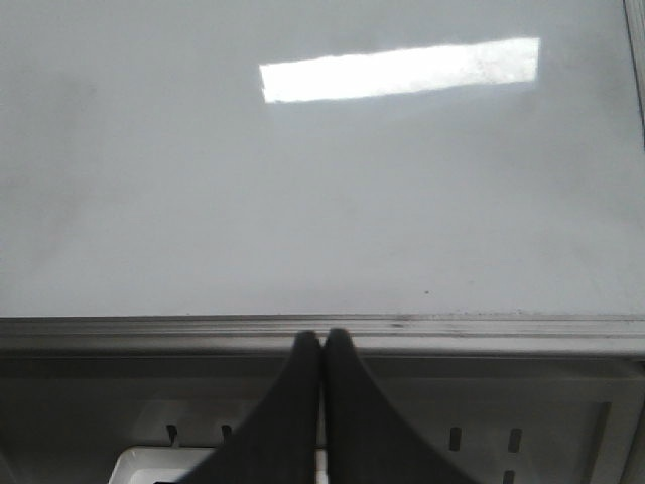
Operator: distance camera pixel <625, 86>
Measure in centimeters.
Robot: 26.4 centimeters
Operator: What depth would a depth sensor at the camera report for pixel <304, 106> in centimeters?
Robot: 28.0 centimeters
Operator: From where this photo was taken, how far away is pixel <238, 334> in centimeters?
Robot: 25.6 centimeters
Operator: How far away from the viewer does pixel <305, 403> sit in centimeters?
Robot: 8.1 centimeters
